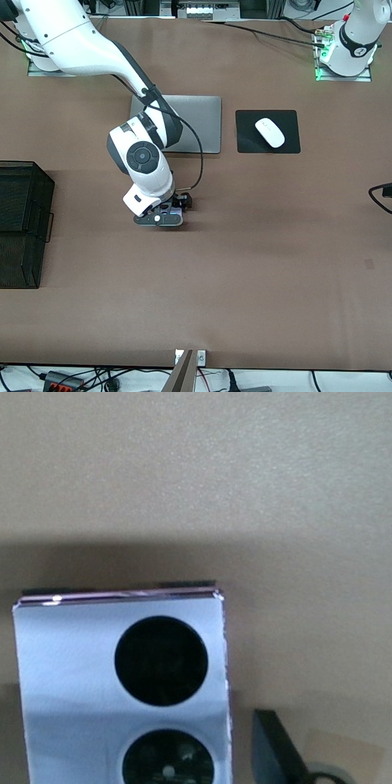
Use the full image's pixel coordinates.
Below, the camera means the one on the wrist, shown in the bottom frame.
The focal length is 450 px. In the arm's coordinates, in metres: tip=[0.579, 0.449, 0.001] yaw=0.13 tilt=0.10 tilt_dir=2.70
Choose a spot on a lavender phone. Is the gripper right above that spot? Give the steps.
Lavender phone: at (122, 707)
Spot straight below the gripper: (125, 718)
Error right in the picture: about 0.001 m
Error up in the picture: about 0.009 m
Picture right, in the arm's axes = (cos(yaw), sin(yaw)) = (cos(0.13), sin(0.13)) = (0.992, 0.130)
Picture up, in the arm's axes = (-sin(yaw), cos(yaw)) = (-0.130, 0.992)
Move = error right * picture right + error up * picture up = 0.001 * (0.992, 0.130) + 0.009 * (-0.130, 0.992) = (0.000, 0.009) m
Goal = tip + move = (0.579, 0.449) + (0.000, 0.009) = (0.579, 0.458) m
Distance to move = sqrt(0.000^2 + 0.009^2) = 0.009 m
Lined up (within 0.02 m)? 0.009 < 0.02, so yes
